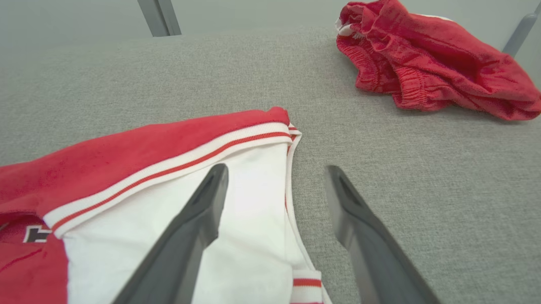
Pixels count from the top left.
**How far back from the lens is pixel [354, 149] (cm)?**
19.5 centimetres

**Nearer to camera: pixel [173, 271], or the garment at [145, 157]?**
pixel [173, 271]

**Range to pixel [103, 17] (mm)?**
593 millimetres

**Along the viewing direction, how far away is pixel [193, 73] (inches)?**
10.6 inches

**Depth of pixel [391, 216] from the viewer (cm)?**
16.1 centimetres

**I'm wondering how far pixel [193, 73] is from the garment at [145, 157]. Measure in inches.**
5.1 inches

